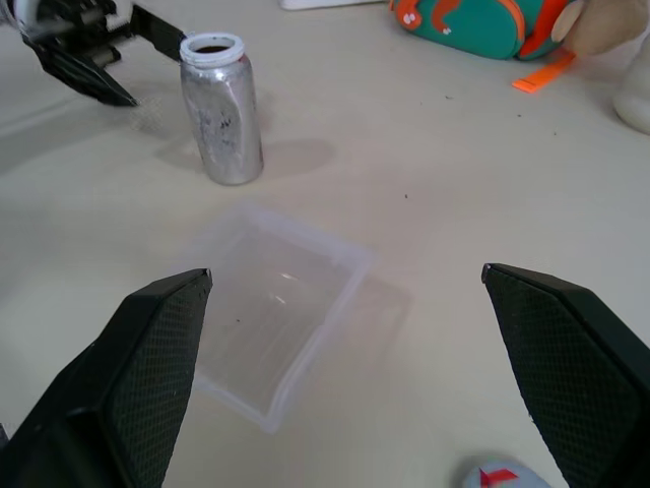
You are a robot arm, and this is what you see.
At what distance from the camera does the point at 496,291 appear?
A) 206 mm
B) 427 mm
C) 99 mm

C

At what distance from the camera does the point at 534,380 appear?
A) 80 mm
B) 40 mm

A

At what distance from the camera does the point at 335,256 appear?
A) 79 mm
B) 290 mm
C) 188 mm
D) 122 mm

B

At what distance from the camera does the point at 288,172 appear?
A) 738 mm
B) 362 mm

B

At what distance from the camera does the point at 616,418 appear?
A) 128 mm
B) 277 mm
C) 59 mm

C

At what distance from the camera does the point at 566,311 appear?
A) 71 mm
B) 114 mm

A

